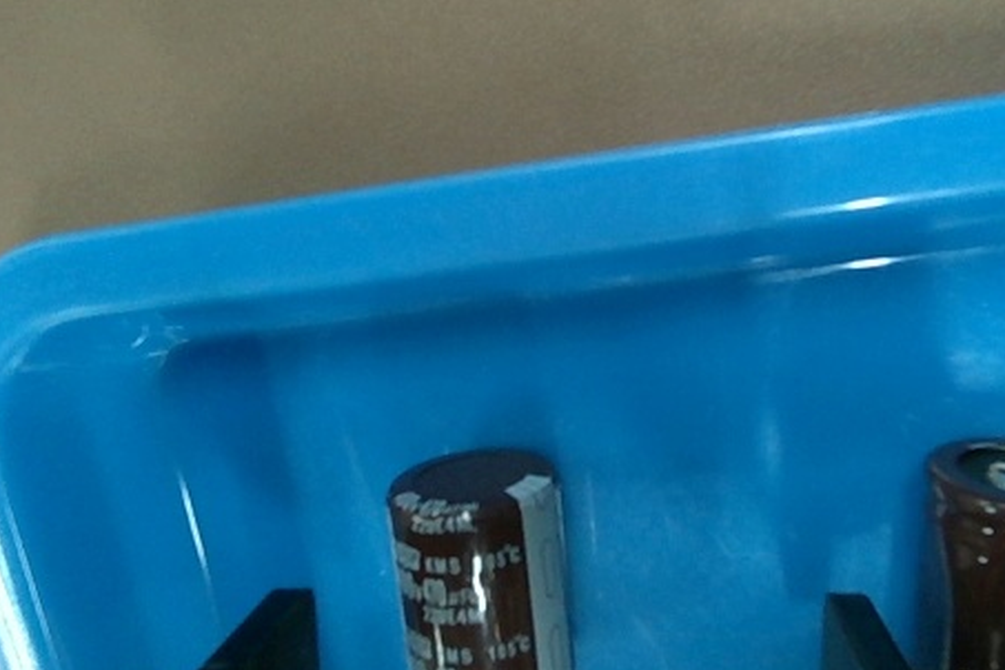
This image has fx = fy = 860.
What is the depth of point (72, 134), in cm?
16.5
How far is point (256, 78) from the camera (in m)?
0.158
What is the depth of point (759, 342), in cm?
15.4
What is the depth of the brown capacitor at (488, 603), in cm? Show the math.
Physical size ≈ 2.8 cm
Opposite edges: (403, 611), (567, 597)
Size in the image = sqrt((567 - 403)^2 + (611 - 597)^2) = 165 px
Depth = focal length * physical size / size in the image = 860 * 2.8 / 165 = 14.6 cm
